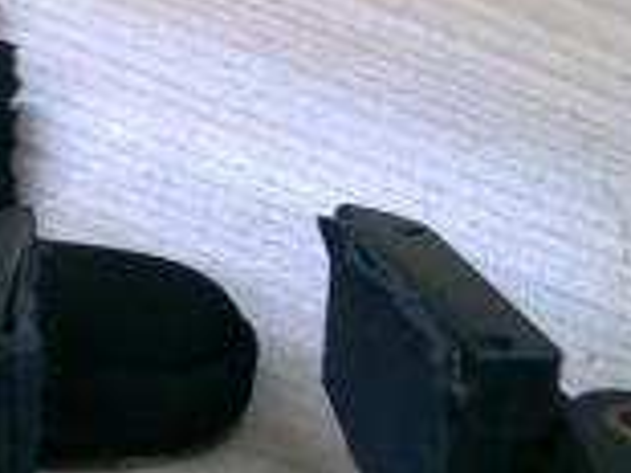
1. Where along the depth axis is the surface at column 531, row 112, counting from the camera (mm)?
147 millimeters
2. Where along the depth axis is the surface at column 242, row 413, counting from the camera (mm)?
125 millimeters
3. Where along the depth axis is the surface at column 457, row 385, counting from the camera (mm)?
74 millimeters
